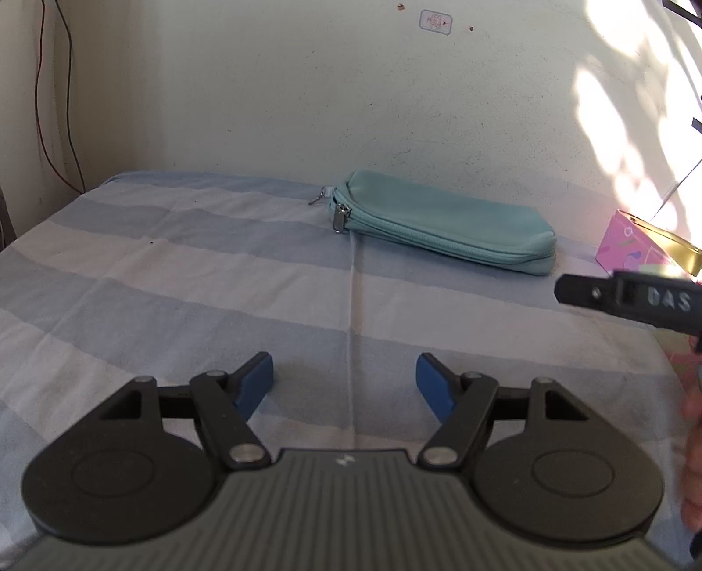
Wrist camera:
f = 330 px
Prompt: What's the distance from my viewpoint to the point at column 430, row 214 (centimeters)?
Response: 29.2

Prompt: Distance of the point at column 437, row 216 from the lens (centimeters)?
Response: 29.0

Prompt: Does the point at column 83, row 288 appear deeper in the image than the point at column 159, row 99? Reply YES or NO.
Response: NO

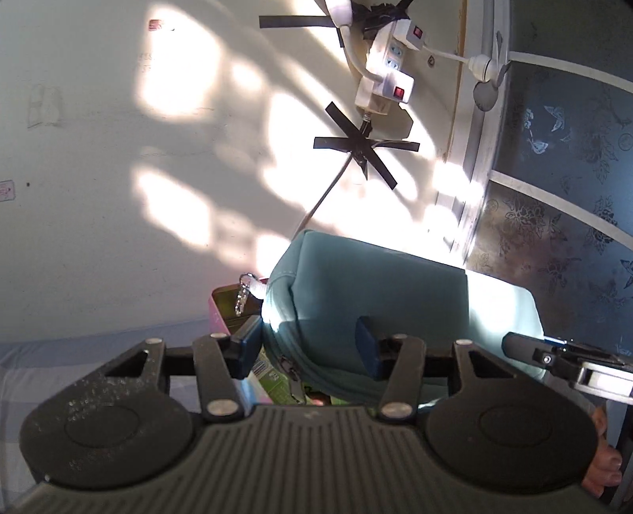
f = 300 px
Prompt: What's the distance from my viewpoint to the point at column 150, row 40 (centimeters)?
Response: 22.1

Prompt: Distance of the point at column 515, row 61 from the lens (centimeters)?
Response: 40.0

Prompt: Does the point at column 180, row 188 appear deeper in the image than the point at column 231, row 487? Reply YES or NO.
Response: YES

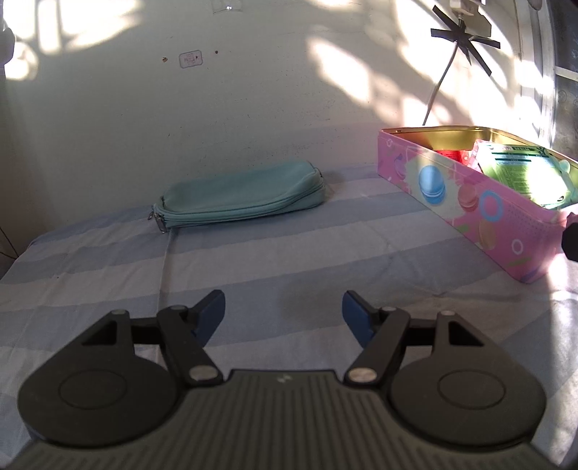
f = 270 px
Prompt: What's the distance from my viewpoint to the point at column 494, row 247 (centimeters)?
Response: 19.1

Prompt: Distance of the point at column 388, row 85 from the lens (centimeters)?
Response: 38.2

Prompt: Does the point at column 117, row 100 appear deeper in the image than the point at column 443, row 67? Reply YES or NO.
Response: NO

